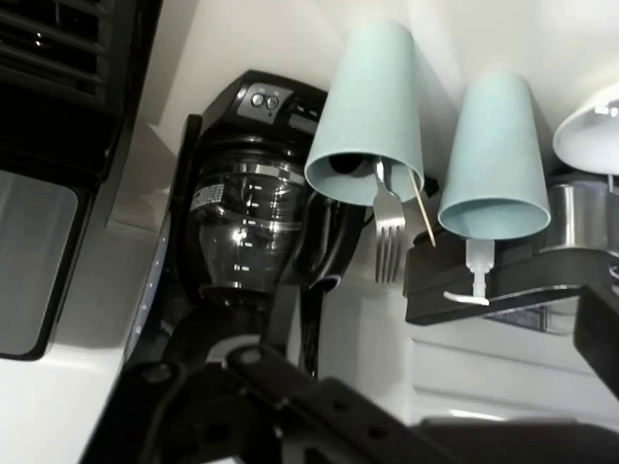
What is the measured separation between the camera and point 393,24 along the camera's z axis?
39.5cm

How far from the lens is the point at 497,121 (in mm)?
402

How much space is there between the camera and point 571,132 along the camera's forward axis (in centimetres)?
44.5

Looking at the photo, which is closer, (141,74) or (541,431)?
(541,431)

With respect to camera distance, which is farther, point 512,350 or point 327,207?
point 512,350

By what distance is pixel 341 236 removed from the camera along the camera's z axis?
0.463 metres

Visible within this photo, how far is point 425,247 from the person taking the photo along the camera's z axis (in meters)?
0.665

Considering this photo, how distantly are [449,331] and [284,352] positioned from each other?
0.722m

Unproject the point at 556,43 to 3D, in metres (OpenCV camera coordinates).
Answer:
(0.189, -0.145, 0.387)

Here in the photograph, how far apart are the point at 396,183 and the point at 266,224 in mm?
151

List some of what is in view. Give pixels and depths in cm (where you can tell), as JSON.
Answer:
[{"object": "soap pump", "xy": [478, 270], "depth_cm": 48.0}, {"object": "pale blue-green tumbler", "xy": [374, 110], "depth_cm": 34.8}, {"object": "metal fork", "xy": [389, 225]}, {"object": "thin wooden stick", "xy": [422, 208]}]

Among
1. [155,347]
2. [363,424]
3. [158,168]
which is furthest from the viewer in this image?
[158,168]

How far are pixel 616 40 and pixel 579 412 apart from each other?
0.701m

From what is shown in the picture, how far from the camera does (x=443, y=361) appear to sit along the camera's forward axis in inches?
30.77

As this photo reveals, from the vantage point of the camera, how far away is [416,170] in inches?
13.61

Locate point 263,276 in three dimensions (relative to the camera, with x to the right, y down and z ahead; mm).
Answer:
(-42, 41, 482)

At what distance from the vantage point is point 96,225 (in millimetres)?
614

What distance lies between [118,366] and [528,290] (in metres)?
0.463
